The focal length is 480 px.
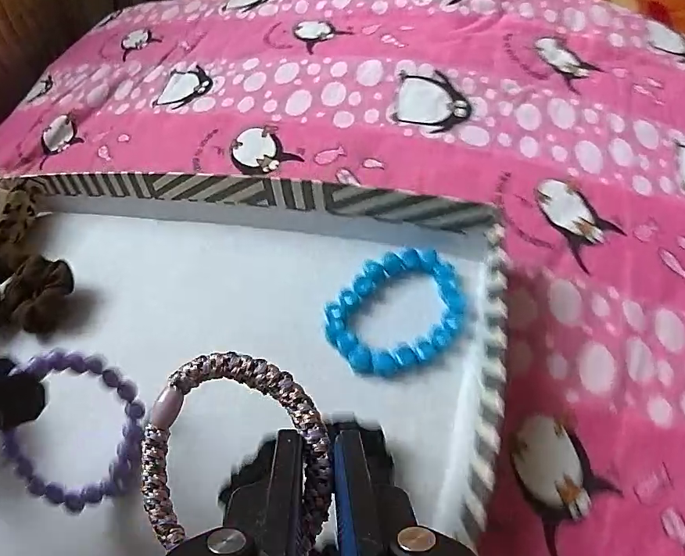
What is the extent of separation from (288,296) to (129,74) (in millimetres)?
294

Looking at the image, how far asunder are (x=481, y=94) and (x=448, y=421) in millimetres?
220

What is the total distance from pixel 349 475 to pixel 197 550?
0.126 ft

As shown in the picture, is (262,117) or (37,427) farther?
(262,117)

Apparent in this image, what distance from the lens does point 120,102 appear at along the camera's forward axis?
0.364 metres

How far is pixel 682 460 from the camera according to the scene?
164 millimetres

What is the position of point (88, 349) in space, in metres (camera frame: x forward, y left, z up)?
(0.222, 0.130, -0.035)

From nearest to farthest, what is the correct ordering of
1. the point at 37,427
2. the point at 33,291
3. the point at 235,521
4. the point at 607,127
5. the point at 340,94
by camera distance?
1. the point at 235,521
2. the point at 37,427
3. the point at 33,291
4. the point at 607,127
5. the point at 340,94

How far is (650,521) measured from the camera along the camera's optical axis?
15.1 centimetres

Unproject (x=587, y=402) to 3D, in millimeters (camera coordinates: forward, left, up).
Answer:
(186, -108, -51)

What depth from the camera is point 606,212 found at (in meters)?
0.245

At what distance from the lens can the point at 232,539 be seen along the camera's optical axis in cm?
7.4

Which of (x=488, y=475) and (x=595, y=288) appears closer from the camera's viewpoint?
(x=488, y=475)

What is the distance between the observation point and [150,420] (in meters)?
0.120

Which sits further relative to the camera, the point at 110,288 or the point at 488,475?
the point at 110,288

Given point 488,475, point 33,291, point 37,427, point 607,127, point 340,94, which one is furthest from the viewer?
point 340,94

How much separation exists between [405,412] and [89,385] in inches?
5.95

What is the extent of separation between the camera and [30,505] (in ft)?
0.566

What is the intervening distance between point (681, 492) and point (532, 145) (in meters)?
0.212

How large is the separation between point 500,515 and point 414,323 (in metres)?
0.092

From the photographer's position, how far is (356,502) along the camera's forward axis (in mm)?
88

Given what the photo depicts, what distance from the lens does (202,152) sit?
0.310 metres

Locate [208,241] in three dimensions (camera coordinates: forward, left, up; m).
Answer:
(0.255, 0.072, 0.021)
